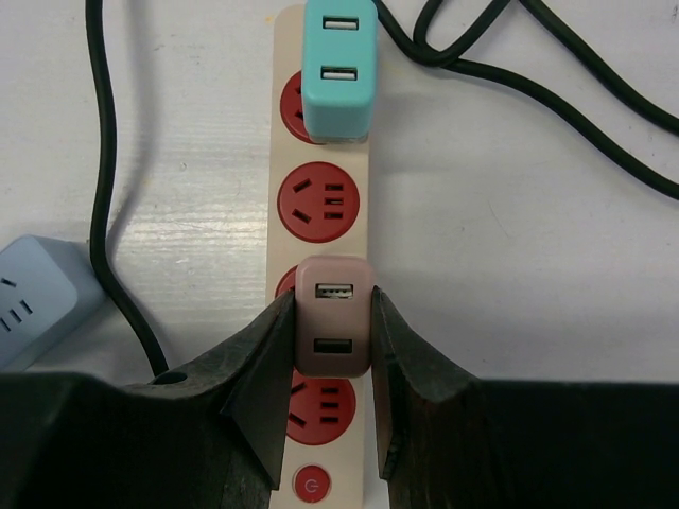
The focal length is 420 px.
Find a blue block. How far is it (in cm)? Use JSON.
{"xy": [42, 297], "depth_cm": 18.3}
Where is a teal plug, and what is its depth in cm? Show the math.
Position in the image: (337, 64)
Edge pixels: (301, 70), (375, 71)
Span in the image = √((375 - 301)² + (71 - 70)²) = 74 px
Physical span ≈ 2.4 cm
Depth = focal length × physical span / span in the image = 420 × 2.4 / 74 = 13.6 cm
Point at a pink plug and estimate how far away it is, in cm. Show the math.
Position in the image: (333, 292)
Edge pixels: (334, 256), (334, 376)
Span in the image = 376 - 256 = 120 px
Physical span ≈ 4.1 cm
Depth = focal length × physical span / span in the image = 420 × 4.1 / 120 = 14.3 cm
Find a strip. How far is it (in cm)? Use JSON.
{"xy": [318, 202], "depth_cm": 17.8}
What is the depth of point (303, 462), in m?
0.176
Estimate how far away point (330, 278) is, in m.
0.137
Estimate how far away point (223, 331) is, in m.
0.208
